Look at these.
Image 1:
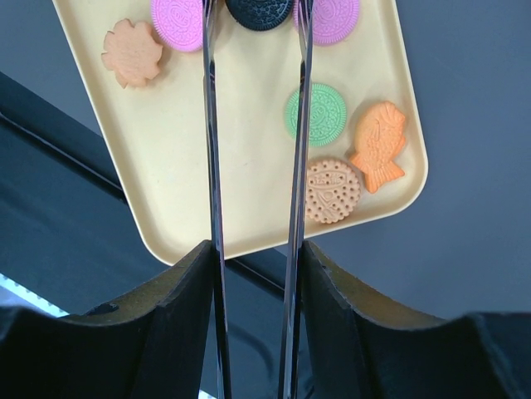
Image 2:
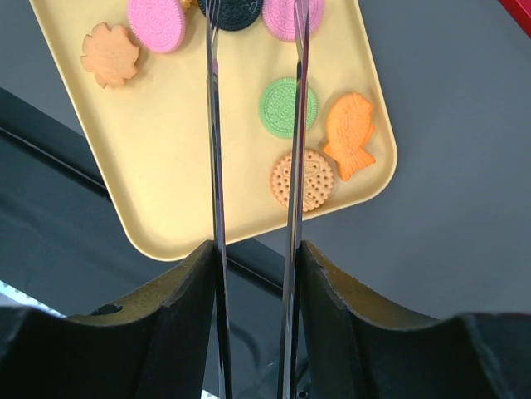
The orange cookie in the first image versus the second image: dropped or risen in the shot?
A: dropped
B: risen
A: dropped
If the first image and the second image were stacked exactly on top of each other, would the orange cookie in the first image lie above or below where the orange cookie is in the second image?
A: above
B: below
B: below
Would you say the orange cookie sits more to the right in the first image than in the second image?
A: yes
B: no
A: yes
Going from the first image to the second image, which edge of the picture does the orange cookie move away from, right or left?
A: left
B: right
B: right
